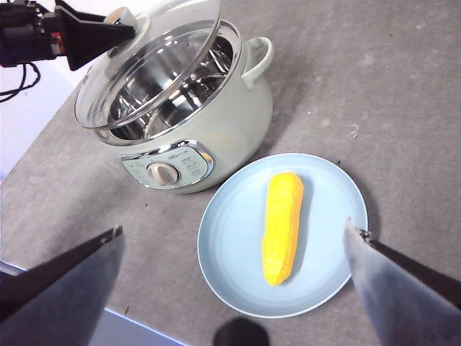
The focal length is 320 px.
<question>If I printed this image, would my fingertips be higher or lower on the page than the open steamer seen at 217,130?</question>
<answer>The fingertips are lower in the image.</answer>
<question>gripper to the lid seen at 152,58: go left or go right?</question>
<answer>The lateral correction needed for the lid seen at 152,58 is to the left.</answer>
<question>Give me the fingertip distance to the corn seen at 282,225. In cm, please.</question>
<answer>The straight-line distance between the gripper tips and the corn seen at 282,225 is 22.4 cm.</answer>
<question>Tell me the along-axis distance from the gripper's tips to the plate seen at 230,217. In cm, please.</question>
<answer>The axial distance from the jaws to the plate seen at 230,217 is 25.6 cm.</answer>
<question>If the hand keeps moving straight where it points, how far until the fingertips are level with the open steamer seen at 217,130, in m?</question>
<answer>In the gripper's forward direction, the gap from the tips to the open steamer seen at 217,130 measures 0.268 m.</answer>
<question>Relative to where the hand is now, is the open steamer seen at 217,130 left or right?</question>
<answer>From the hand's current position, the open steamer seen at 217,130 is to the left.</answer>
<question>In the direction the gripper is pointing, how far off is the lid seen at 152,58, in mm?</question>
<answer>Depth-wise, along the approach, the lid seen at 152,58 lies in front of the fingers by 415 mm.</answer>
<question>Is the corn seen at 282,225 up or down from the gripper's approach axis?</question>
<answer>To aim directly at the corn seen at 282,225, the end effector must shift, in its own frame, down.</answer>
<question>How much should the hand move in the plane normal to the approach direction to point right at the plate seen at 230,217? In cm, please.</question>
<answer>In the gripper frame, pointing the fingers straight at the plate seen at 230,217 calls for a shift of 0.6 cm to the left and 13.5 cm down.</answer>
